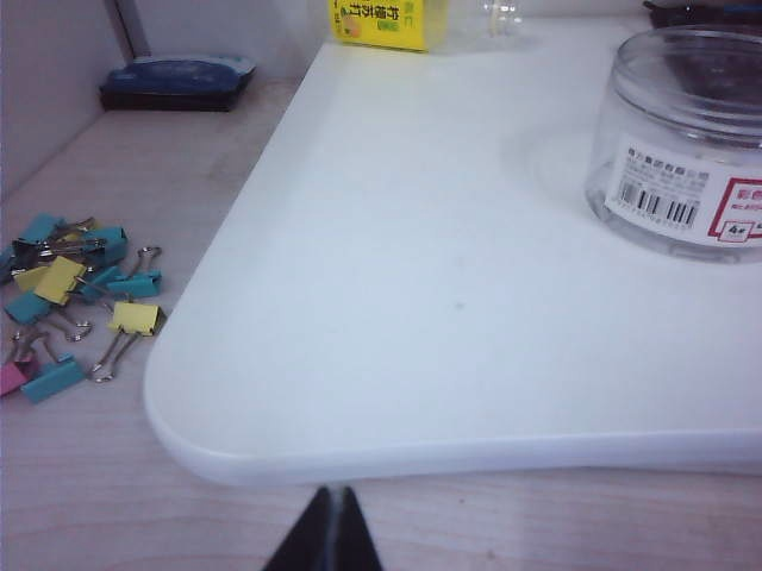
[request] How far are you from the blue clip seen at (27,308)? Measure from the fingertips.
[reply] 27.4 centimeters
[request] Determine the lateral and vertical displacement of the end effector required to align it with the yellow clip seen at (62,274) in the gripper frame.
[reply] left 17.6 centimeters and down 6.2 centimeters
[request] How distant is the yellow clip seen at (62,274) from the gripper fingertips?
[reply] 27.6 centimeters
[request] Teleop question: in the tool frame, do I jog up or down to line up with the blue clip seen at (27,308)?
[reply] down
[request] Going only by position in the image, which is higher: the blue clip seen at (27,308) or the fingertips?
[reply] the blue clip seen at (27,308)
